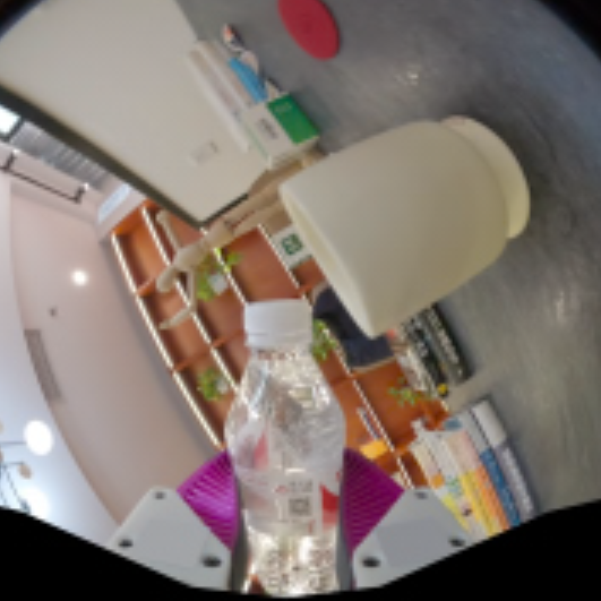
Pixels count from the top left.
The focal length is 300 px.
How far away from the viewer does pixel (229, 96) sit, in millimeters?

Depth: 401mm.

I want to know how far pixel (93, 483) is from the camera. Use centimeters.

Maybe 111.5cm.

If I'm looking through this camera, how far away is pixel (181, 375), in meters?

2.440m.

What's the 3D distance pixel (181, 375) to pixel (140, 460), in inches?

Approximately 36.8in.

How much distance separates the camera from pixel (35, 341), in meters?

Pixel (35, 341) sits about 1.270m away.

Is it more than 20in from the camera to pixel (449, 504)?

No.

